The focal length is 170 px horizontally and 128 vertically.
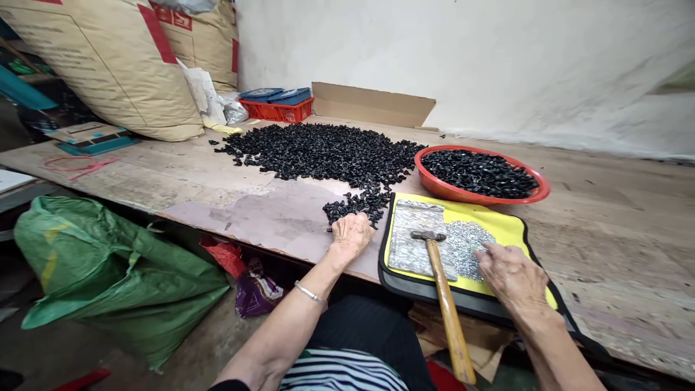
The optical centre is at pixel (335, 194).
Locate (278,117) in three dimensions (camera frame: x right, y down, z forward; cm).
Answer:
(-28.9, -51.9, 87.5)

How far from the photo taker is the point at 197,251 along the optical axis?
0.769 metres

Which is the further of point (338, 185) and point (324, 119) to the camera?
point (324, 119)

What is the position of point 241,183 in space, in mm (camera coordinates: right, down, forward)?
(-274, -41, 504)

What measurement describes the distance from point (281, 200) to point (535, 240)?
24.50 inches

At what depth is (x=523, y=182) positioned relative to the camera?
412 mm

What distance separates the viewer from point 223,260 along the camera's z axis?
1.653 ft

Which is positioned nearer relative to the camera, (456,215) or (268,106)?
(456,215)

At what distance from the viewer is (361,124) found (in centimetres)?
89.9

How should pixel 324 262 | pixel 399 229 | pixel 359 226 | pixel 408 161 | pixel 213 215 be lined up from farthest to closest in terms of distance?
pixel 408 161
pixel 213 215
pixel 399 229
pixel 359 226
pixel 324 262

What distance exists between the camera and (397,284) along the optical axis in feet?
0.970

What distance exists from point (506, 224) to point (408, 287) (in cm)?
30.9

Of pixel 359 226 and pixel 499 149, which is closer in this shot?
pixel 359 226

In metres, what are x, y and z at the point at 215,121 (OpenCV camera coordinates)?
(-0.569, -0.463, 0.818)

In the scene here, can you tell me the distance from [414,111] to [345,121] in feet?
1.113

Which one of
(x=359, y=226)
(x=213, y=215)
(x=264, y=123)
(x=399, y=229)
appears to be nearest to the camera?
(x=359, y=226)

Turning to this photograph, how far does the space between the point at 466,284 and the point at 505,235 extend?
0.663 ft

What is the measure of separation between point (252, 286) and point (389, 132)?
3.594 feet

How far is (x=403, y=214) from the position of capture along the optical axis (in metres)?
0.407

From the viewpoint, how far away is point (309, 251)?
34.3cm

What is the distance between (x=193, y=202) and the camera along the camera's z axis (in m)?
0.444

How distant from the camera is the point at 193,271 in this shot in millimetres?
698

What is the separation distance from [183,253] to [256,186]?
59.3cm
